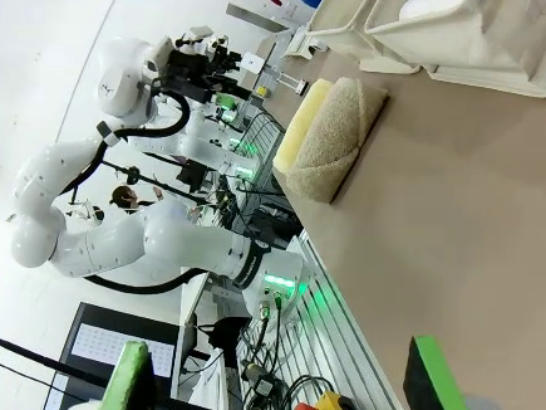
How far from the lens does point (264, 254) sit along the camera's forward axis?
1.108 meters

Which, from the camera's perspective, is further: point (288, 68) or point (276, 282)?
point (288, 68)

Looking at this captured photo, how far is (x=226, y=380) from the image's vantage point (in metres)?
1.259

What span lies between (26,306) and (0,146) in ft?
6.984

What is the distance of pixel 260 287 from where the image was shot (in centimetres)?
109.3

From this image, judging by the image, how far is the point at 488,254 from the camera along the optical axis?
0.379 meters

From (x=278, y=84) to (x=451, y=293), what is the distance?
2.568 metres

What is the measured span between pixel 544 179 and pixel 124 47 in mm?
841

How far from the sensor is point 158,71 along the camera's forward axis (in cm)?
87.8

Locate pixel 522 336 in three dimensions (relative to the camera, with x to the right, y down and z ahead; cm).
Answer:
(19.2, 9.8, 30.5)

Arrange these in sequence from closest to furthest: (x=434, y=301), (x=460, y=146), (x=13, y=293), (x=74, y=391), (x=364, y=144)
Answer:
1. (x=434, y=301)
2. (x=460, y=146)
3. (x=364, y=144)
4. (x=74, y=391)
5. (x=13, y=293)

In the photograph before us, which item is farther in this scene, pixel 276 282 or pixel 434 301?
pixel 276 282

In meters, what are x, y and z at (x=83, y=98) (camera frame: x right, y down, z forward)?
(-2.051, -1.169, 4.600)

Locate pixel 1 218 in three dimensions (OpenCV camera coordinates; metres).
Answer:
(-2.777, 0.095, 4.128)

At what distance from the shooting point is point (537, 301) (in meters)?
0.306

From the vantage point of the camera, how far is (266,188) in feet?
7.278

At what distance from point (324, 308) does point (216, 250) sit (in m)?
0.296

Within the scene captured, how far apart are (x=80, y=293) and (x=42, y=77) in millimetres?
2372

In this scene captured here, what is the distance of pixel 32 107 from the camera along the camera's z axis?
438.1 centimetres

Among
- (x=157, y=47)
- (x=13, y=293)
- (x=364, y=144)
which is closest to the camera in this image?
(x=364, y=144)

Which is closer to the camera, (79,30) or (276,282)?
(276,282)

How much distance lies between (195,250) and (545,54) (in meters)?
0.847

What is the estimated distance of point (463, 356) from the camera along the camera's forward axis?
0.354 metres
